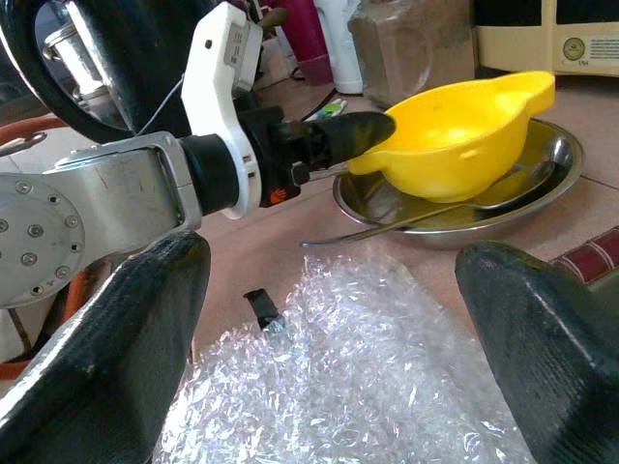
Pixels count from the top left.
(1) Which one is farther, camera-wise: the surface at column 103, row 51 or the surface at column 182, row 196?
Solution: The surface at column 103, row 51 is further away.
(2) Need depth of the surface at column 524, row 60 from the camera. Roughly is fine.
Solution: Close to 15 in.
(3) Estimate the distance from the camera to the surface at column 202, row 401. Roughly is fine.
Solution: It's roughly 7 in from the lens.
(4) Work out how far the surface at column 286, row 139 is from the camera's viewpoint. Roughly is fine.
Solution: I'd estimate 9 in.
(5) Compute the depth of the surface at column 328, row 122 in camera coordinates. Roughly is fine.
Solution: About 9 in.
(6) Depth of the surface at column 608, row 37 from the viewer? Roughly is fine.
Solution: Estimated at 12 in.
